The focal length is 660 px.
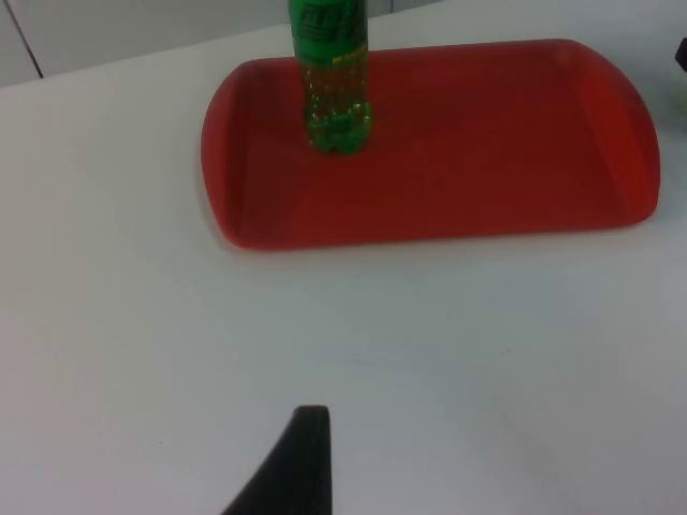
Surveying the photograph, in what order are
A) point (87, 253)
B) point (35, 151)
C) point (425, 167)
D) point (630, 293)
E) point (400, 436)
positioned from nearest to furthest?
point (400, 436)
point (630, 293)
point (87, 253)
point (425, 167)
point (35, 151)

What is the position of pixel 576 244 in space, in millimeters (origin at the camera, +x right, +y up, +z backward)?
(178, 20, -514)

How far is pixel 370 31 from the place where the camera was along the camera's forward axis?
718 millimetres

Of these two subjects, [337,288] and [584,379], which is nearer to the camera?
[584,379]

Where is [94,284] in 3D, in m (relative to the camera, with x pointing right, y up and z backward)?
(-0.194, -0.012, -0.508)

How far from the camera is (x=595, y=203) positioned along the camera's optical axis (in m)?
0.535

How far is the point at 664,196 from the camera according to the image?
54.3cm

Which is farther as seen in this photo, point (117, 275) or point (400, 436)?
point (117, 275)

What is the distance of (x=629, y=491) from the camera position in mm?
391

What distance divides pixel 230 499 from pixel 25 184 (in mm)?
356

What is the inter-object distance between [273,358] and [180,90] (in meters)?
0.340

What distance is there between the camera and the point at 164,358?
462 mm

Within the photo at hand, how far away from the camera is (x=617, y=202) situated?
0.533 meters

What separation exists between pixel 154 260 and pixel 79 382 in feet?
0.370

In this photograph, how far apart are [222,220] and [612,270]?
0.299 m

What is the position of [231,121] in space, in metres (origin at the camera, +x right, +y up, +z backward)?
(-0.104, 0.132, -0.589)

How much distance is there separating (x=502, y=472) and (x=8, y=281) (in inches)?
15.38

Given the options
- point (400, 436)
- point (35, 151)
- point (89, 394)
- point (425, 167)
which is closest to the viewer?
point (400, 436)

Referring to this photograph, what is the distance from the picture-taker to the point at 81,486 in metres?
0.406

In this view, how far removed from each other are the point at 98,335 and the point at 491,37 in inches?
19.56

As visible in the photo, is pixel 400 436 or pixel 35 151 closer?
pixel 400 436

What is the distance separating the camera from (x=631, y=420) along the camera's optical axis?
0.420m

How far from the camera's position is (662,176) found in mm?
558
